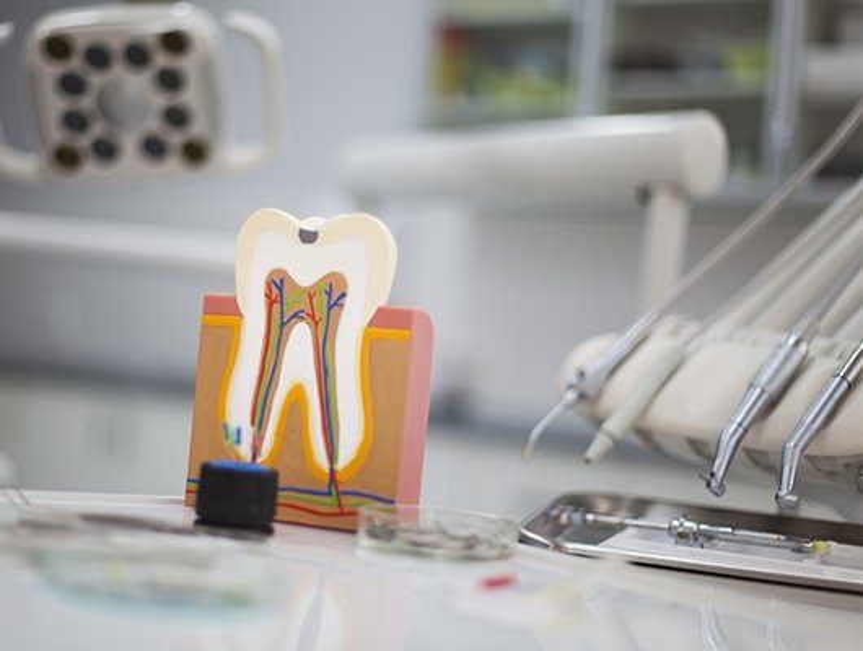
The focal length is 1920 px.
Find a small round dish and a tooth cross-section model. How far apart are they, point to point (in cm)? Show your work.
Small round dish: pixel (437, 533), depth ≈ 88.4 cm
Tooth cross-section model: pixel (316, 370), depth ≈ 94.2 cm
Offset in the image plane ≈ 9.4 cm
Depth offset = 94.2 - 88.4 = 5.8 cm
Straight-line distance = √(offset in the image plane² + depth offset²) = √(9.4² + 5.8²) = 11.0 cm
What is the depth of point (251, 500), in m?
0.891
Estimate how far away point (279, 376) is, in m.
0.951
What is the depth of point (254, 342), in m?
0.963
